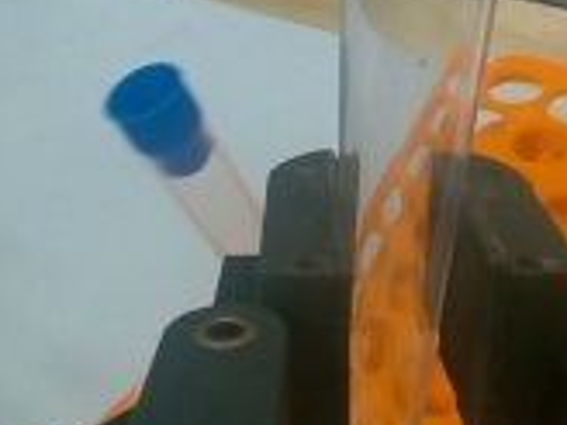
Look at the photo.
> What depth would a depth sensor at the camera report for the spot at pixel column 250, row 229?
17.6 cm
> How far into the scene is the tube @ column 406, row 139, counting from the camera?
6.9 cm
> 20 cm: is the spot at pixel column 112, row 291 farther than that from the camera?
Yep
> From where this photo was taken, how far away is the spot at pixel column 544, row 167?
22.2 cm
